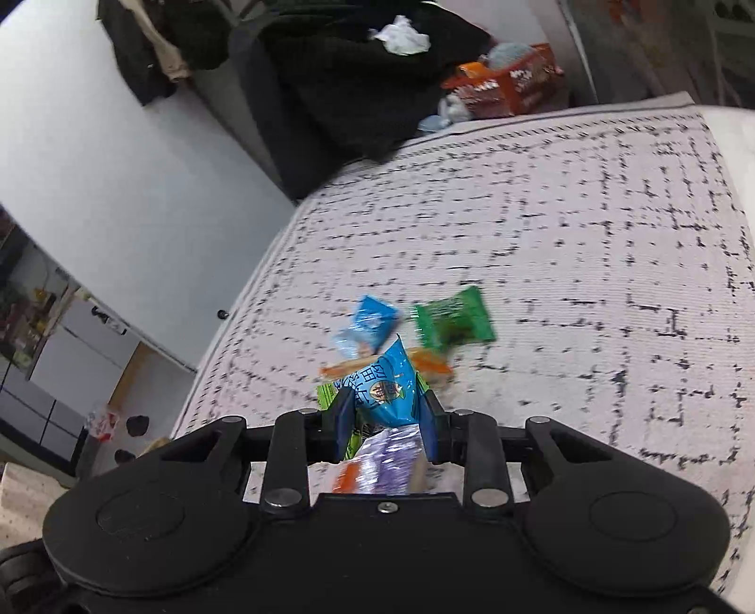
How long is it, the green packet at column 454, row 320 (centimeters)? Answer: around 5.7 centimetres
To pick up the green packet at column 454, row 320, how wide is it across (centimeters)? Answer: around 3.7 centimetres
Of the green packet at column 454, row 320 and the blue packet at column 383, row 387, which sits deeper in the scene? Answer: the green packet
